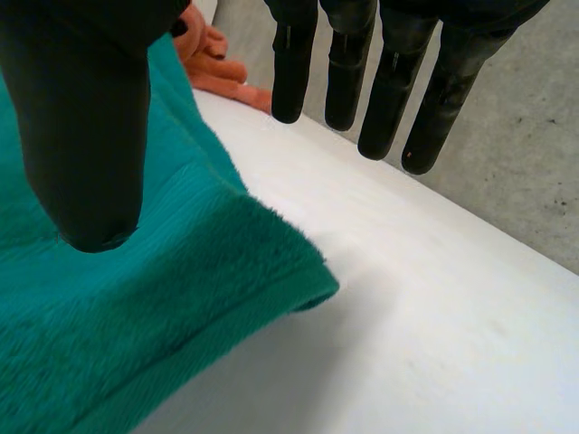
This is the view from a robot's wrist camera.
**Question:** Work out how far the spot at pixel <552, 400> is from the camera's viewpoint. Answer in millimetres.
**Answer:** 210 mm.

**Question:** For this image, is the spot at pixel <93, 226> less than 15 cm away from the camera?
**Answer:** Yes.

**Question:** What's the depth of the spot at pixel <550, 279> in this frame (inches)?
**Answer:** 16.7 in.

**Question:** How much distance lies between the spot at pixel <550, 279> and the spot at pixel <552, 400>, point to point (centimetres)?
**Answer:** 27.0 cm.

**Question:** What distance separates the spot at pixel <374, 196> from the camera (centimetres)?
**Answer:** 41.5 cm.

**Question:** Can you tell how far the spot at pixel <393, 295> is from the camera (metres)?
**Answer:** 0.240 m.

